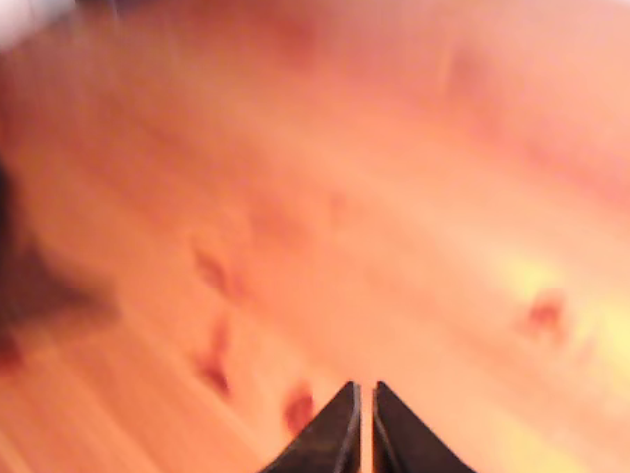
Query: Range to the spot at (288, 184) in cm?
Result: Depth: 43.1 centimetres.
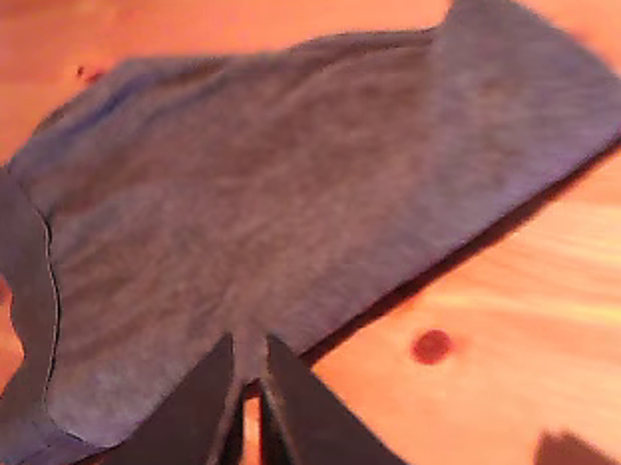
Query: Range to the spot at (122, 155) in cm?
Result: Depth: 42.2 centimetres.
